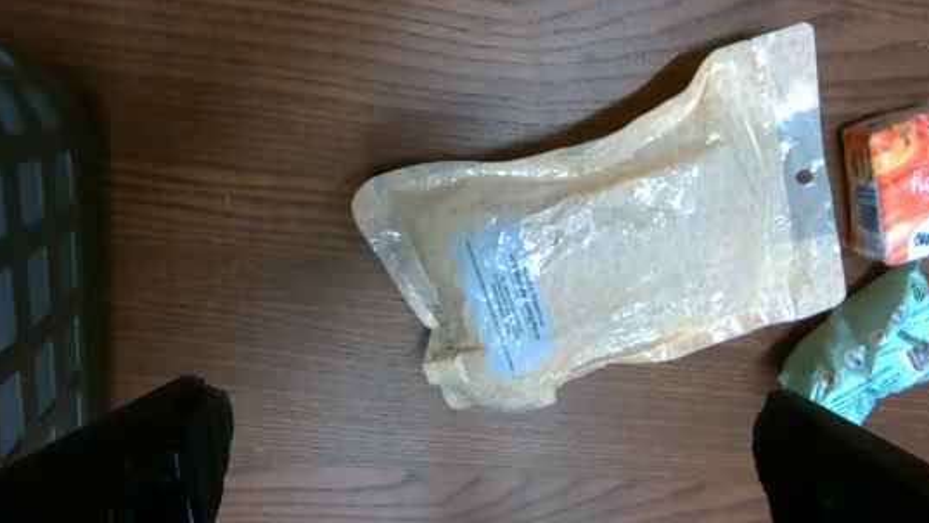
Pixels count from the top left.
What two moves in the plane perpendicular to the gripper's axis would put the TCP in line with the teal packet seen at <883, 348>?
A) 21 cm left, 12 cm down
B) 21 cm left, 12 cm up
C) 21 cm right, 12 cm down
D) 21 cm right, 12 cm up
C)
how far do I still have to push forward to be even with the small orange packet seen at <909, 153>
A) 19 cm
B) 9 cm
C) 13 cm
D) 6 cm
A)
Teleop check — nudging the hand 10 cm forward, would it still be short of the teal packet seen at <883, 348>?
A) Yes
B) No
A)
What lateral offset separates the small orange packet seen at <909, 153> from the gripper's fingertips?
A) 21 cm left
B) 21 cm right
B)
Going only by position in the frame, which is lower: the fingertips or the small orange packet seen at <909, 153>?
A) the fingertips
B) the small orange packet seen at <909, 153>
A)
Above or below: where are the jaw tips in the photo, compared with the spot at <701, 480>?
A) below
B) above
B)
